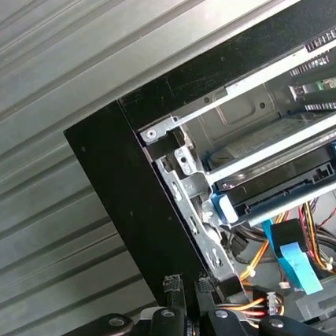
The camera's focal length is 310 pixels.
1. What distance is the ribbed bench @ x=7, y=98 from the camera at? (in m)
about 0.351 m
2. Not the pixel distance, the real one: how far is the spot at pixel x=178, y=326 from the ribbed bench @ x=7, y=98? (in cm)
about 33.8 cm
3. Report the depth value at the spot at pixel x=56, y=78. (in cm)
about 34.3 cm
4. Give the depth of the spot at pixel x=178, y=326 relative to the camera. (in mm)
about 100 mm
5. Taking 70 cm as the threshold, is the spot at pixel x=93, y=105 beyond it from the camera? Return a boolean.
false
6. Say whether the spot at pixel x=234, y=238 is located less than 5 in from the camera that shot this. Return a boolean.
false
